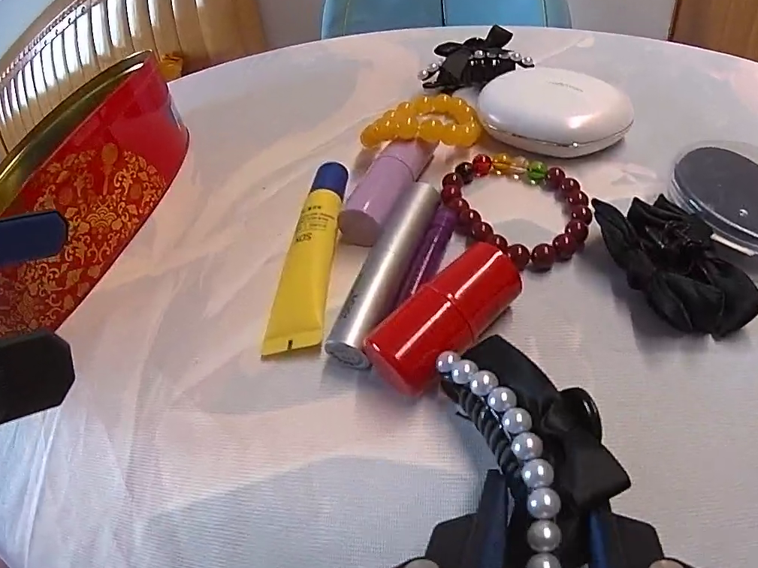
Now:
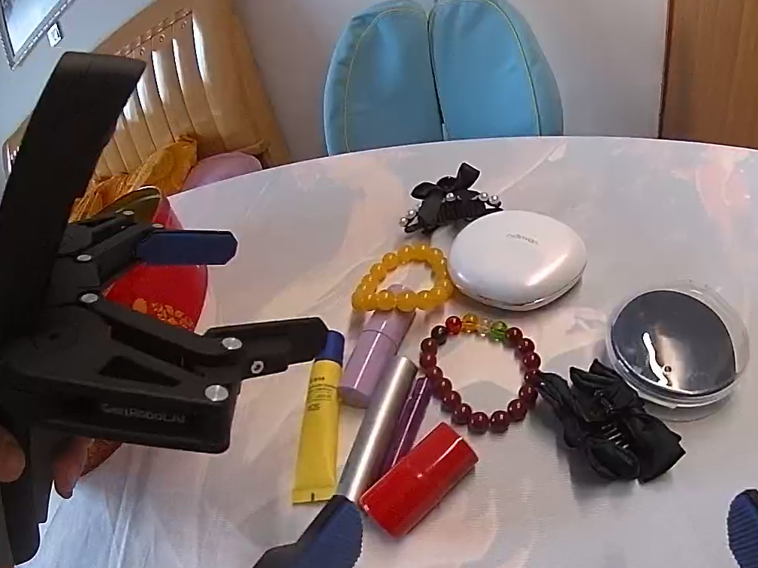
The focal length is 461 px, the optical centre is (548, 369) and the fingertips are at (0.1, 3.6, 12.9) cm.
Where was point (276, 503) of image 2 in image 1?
[241, 358]
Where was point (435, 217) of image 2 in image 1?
[460, 72]
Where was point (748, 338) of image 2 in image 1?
out of view
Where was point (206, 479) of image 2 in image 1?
[156, 341]
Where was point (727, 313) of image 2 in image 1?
out of view
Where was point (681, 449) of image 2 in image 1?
out of view
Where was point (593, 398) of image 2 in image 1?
[665, 230]
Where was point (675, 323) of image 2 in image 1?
[740, 177]
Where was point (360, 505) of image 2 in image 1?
[364, 347]
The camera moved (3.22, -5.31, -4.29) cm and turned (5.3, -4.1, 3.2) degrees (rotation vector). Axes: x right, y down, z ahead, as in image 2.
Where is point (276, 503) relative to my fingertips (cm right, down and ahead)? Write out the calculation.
Same point in image 1: (241, 358)
Lens distortion: too large to triangulate
Estimated depth ~ 20.4 cm
Right of the camera ~ -14.3 cm
Down from the camera ~ 7.1 cm
From the fingertips = (right, down, depth) - fingertips = (-14.3, 7.1, 20.4) - (0.1, 3.6, 12.9) = (-14.4, 3.5, 7.5) cm
Is that point where the fingertips would close? no
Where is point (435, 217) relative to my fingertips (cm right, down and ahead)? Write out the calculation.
Same point in image 1: (460, 72)
Lens distortion: too large to triangulate
Estimated depth ~ 29.9 cm
Right of the camera ~ -7.8 cm
Down from the camera ~ -10.5 cm
From the fingertips = (right, down, depth) - fingertips = (-7.8, -10.5, 29.9) - (0.1, 3.6, 12.9) = (-7.9, -14.1, 17.0) cm
Is that point where the fingertips would close? no
